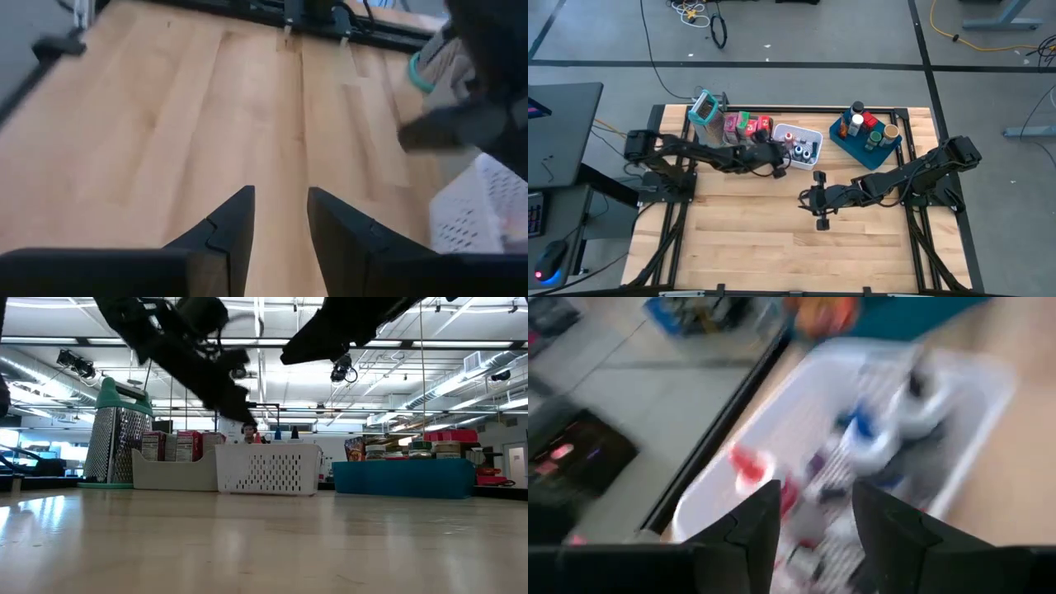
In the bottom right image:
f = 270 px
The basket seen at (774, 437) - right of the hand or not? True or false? False.
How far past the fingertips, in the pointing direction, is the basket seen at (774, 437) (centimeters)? About 12.7 cm.
